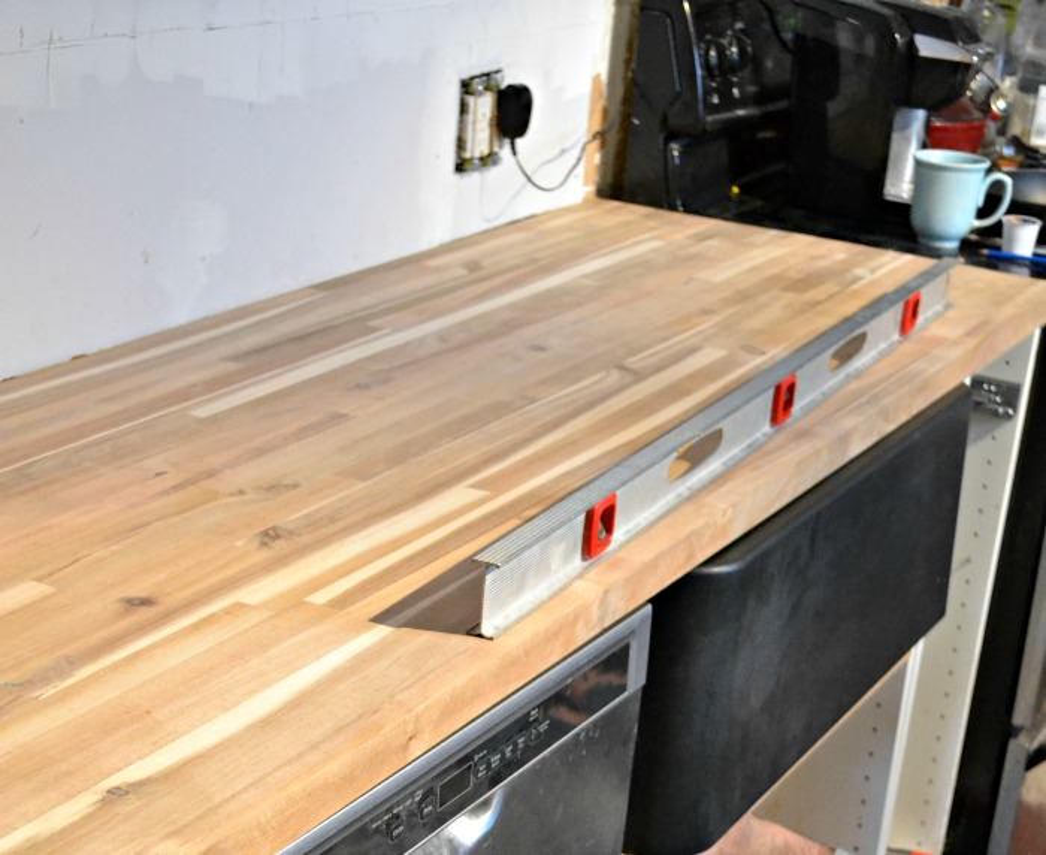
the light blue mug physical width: 0.11 m
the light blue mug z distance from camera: 2.50 m
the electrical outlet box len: 0.10 m
